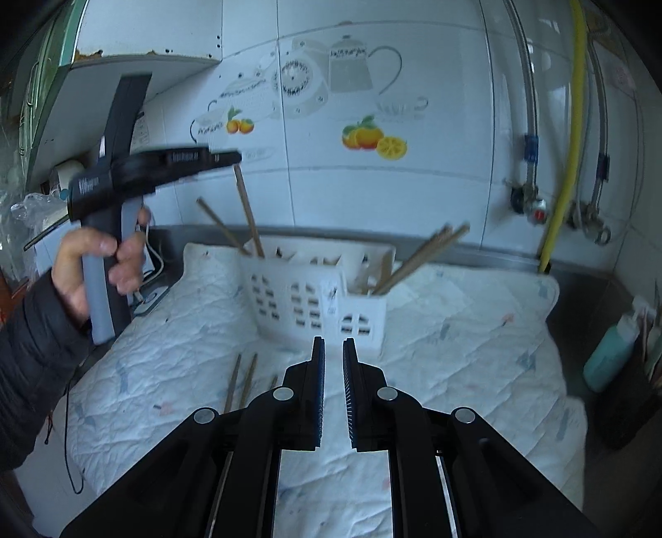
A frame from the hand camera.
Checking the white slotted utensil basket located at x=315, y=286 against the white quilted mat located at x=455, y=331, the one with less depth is the white slotted utensil basket.
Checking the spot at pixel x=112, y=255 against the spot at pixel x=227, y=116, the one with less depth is the spot at pixel x=112, y=255.
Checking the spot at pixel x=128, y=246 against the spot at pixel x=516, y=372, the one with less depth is the spot at pixel x=128, y=246.
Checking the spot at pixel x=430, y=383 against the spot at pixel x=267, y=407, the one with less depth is the spot at pixel x=267, y=407.
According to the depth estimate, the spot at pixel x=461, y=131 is 28.4cm from the camera.
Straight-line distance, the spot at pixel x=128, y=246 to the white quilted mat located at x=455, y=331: 42.8cm.
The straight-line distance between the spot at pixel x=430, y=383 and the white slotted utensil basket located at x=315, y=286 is 19.2cm.
